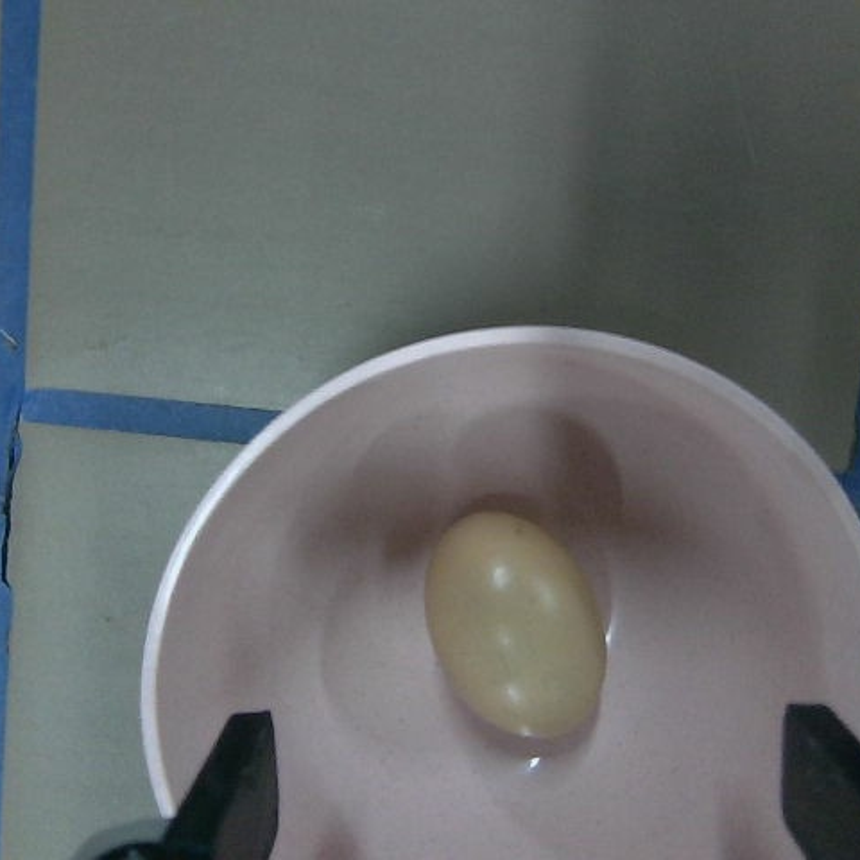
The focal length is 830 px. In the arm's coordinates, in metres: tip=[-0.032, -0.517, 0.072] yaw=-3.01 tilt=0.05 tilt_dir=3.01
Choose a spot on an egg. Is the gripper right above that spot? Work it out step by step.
Egg: at (515, 626)
Where the gripper would land: (504, 660)
Offset right in the image ~ 0.002 m
Offset up in the image ~ 0.008 m
Image right, in the arm's axes = (cos(yaw), sin(yaw)) = (cos(-3.01), sin(-3.01)) = (-0.991, -0.131)
Image up, in the arm's axes = (-sin(yaw), cos(yaw)) = (0.131, -0.991)
Move = offset right * image right + offset up * image up = 0.002 * (-0.991, -0.131) + 0.008 * (0.131, -0.991) = (-0.001, -0.008) m
Target = tip + move = (-0.032, -0.517) + (-0.001, -0.008) = (-0.033, -0.525) m
Length of the move = sqrt((-0.001)**2 + (-0.008)**2) = 0.008 m
Lined up (within 0.02 m)? 0.008 < 0.02, so yes
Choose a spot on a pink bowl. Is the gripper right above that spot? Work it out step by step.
Pink bowl: at (722, 547)
Where the gripper would land: (504, 660)
Offset right in the image ~ 0.054 m
Offset up in the image ~ 0.024 m
Image right, in the arm's axes = (cos(yaw), sin(yaw)) = (cos(-3.01), sin(-3.01)) = (-0.991, -0.131)
Image up, in the arm's axes = (-sin(yaw), cos(yaw)) = (0.131, -0.991)
Move = offset right * image right + offset up * image up = 0.054 * (-0.991, -0.131) + 0.024 * (0.131, -0.991) = (-0.050, -0.031) m
Target = tip + move = (-0.032, -0.517) + (-0.050, -0.031) = (-0.082, -0.548) m
Length of the move = sqrt((-0.050)**2 + (-0.031)**2) = 0.059 m
Lined up (within 0.02 m)? 0.059 >= 0.02, so no
